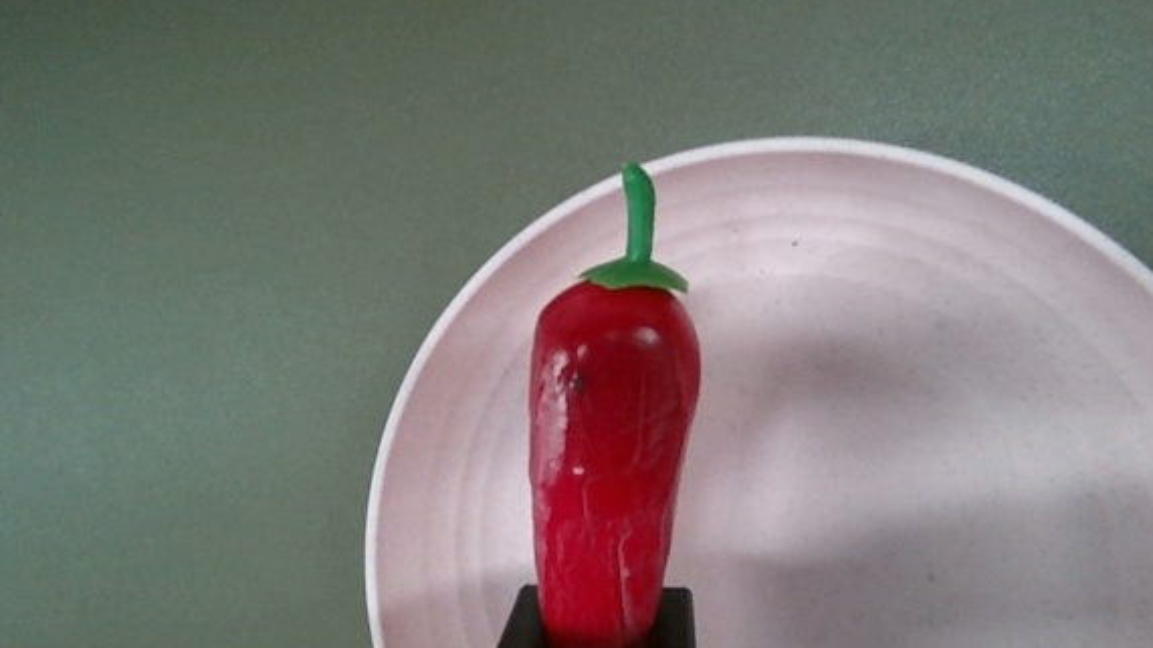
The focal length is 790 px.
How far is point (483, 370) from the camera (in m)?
0.180
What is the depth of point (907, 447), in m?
0.170
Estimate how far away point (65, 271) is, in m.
0.237
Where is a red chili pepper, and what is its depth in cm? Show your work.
Position in the image: (610, 449)
Edges: (532, 489), (677, 489)
Size in pixels = 677 - 532 = 145 px
Real size ≈ 2.5 cm
Distance from the camera = focal length × real size / size in pixels = 790 × 2.5 / 145 = 13.6 cm
